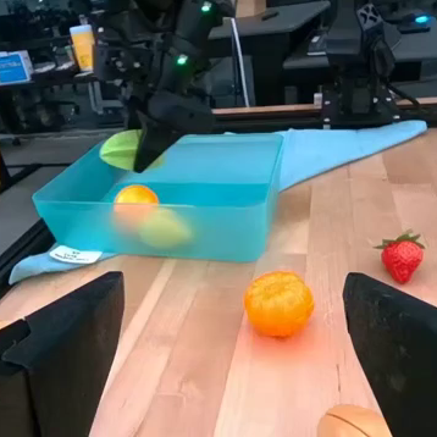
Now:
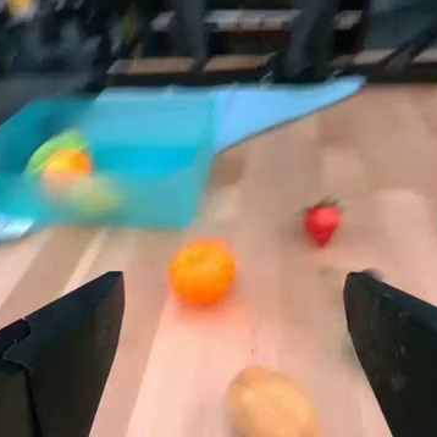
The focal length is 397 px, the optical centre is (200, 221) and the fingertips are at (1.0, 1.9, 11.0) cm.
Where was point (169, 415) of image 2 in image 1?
out of view
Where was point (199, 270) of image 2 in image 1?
[274, 302]
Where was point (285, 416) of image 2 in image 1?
out of view
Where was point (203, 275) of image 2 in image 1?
[278, 307]
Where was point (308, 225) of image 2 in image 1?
[387, 260]
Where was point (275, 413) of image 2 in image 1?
out of view
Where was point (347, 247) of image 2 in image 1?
[432, 284]
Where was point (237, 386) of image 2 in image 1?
[331, 423]
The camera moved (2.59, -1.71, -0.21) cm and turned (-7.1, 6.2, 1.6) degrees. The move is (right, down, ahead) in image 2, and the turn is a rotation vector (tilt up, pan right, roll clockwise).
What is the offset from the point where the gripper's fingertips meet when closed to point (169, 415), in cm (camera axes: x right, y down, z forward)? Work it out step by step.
Match in image 1: out of view, so can't triangulate
Depth by eye ≈ 23.8 cm
Right of the camera ≈ -1.9 cm
Down from the camera ≈ 11.8 cm
From the fingertips = (right, down, depth) - fingertips = (-1.9, 11.8, 23.8) - (1.0, 1.9, 11.0) = (-2.9, 9.9, 12.8) cm
Between the fingers? no
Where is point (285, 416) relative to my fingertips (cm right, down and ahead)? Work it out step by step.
Match in image 1: out of view, so can't triangulate
Depth by eye ≈ 20.3 cm
Right of the camera = (x - centre x) * depth / focal length = (285 - 200) * 20.3 / 397 = 4.3 cm
Down from the camera = (y - centre y) * depth / focal length = (416 - 221) * 20.3 / 397 = 10.0 cm
From the fingertips = (right, down, depth) - fingertips = (4.3, 10.0, 20.3) - (1.0, 1.9, 11.0) = (3.3, 8.1, 9.3) cm
Between the fingers? no
